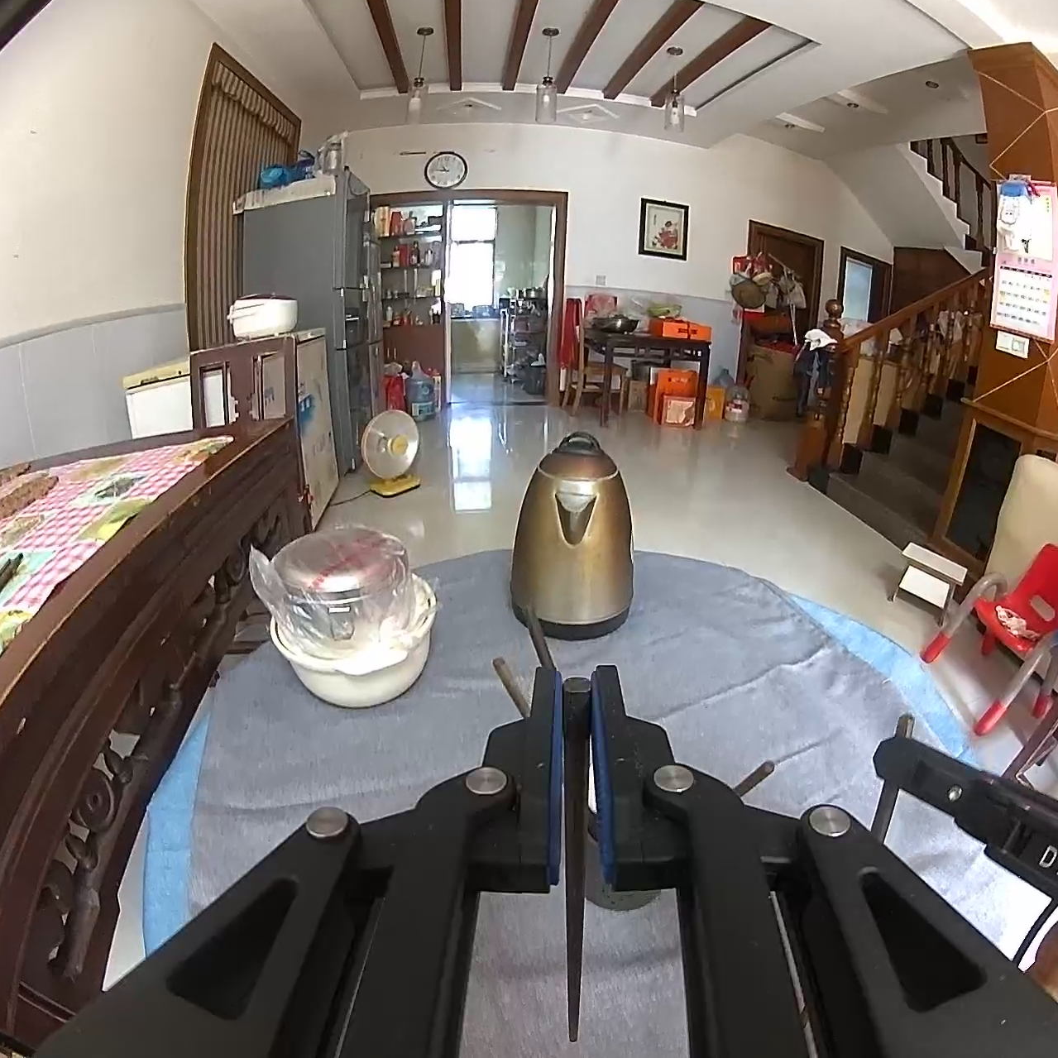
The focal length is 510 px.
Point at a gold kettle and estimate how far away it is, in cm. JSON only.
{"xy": [575, 522], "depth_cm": 54.5}
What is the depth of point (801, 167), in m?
3.65
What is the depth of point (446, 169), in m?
3.37
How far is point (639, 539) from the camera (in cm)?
218.3
